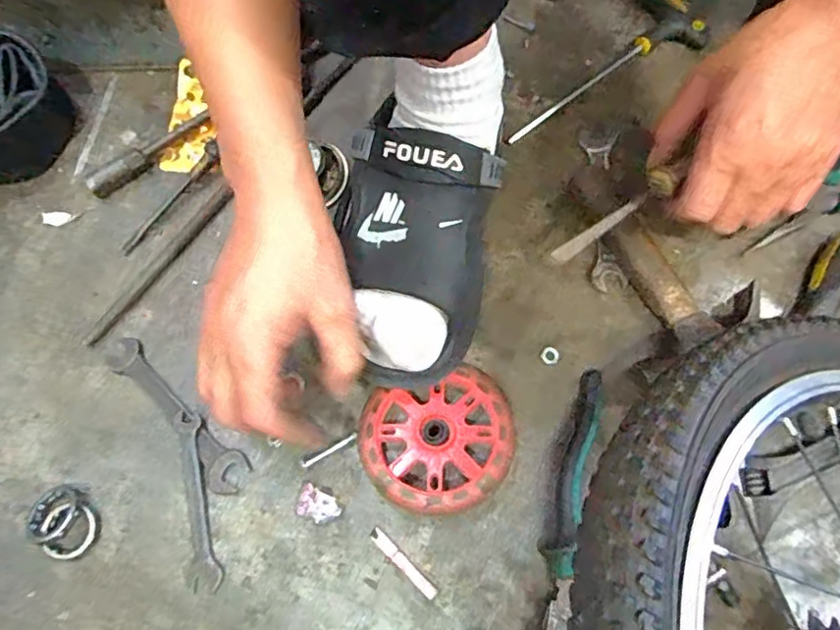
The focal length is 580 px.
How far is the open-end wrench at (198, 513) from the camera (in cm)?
39.1
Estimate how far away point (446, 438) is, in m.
0.38
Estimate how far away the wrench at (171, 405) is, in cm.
41.5
